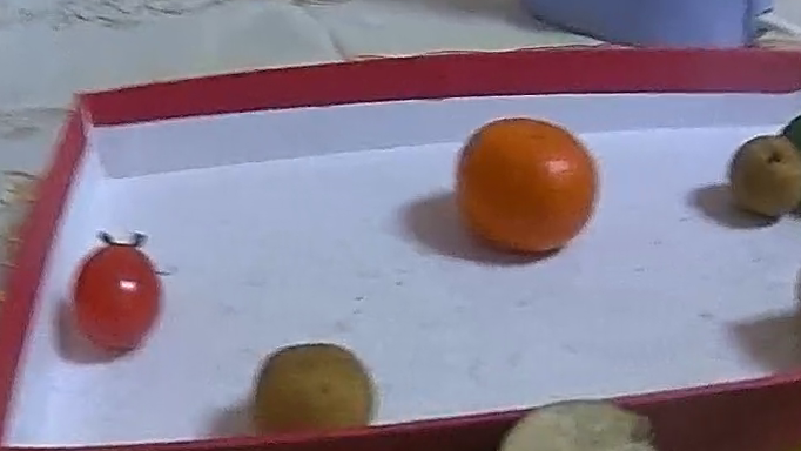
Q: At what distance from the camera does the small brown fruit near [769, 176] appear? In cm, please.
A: Somewhere near 26 centimeters.
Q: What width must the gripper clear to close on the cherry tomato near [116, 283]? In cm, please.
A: Approximately 2 centimeters.
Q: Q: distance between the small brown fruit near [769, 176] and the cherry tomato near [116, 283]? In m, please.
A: roughly 0.21 meters
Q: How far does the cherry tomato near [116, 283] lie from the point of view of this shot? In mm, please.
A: Somewhere near 222 millimeters.
